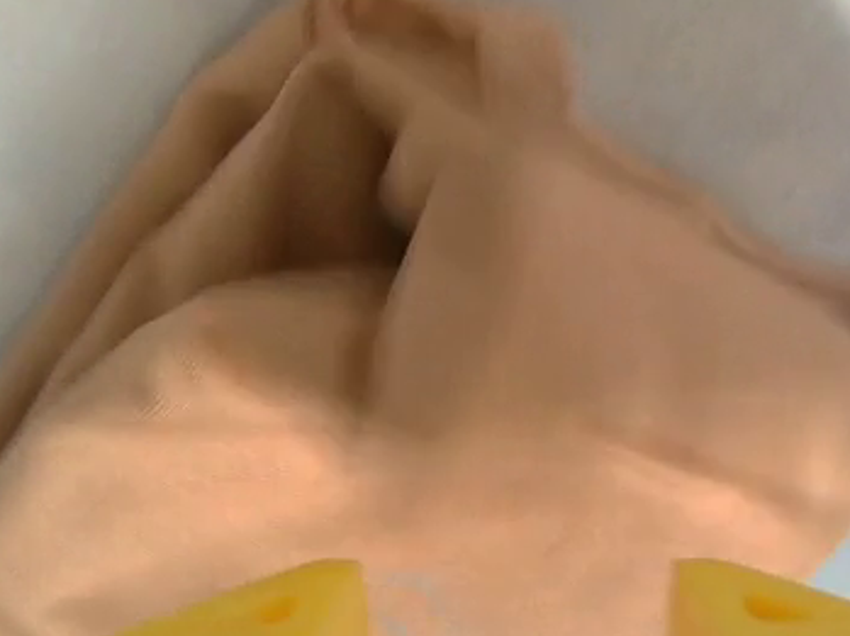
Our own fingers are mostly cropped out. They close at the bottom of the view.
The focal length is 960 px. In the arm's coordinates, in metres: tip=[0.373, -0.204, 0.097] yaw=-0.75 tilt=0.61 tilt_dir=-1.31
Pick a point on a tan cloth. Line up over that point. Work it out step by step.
Tan cloth: at (386, 320)
Spot straight below the gripper: (273, 223)
Error right in the picture ≈ 0.011 m
Error up in the picture ≈ -0.016 m
Picture right, in the arm's axes = (cos(yaw), sin(yaw)) = (cos(-0.75), sin(-0.75)) = (0.732, -0.682)
Picture up, in the arm's axes = (-sin(yaw), cos(yaw)) = (0.682, 0.732)
Move = error right × picture right + error up × picture up = 0.011 × (0.732, -0.682) + (-0.016) × (0.682, 0.732) = (-0.003, -0.019) m
Target = tip + move = (0.373, -0.204) + (-0.003, -0.019) = (0.370, -0.223) m
Distance to move = √((-0.003)² + (-0.019)²) = 0.019 m
Lined up already (within 0.02 m)? 0.019 < 0.02, so yes
